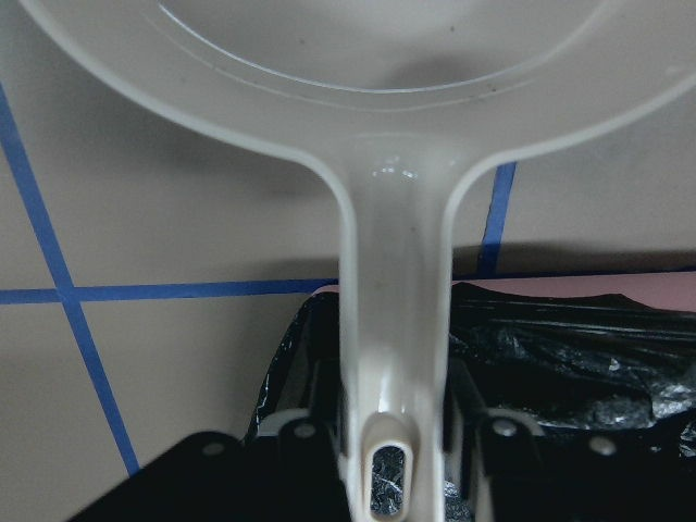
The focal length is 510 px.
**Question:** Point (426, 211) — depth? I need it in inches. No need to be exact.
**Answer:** Depth: 6 inches.

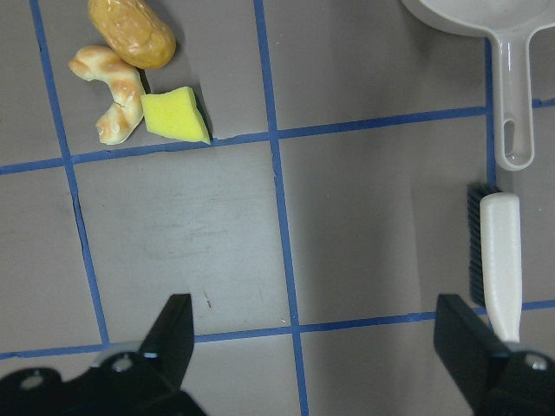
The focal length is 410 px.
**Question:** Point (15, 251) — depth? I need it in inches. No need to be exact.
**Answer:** Depth: 19 inches.

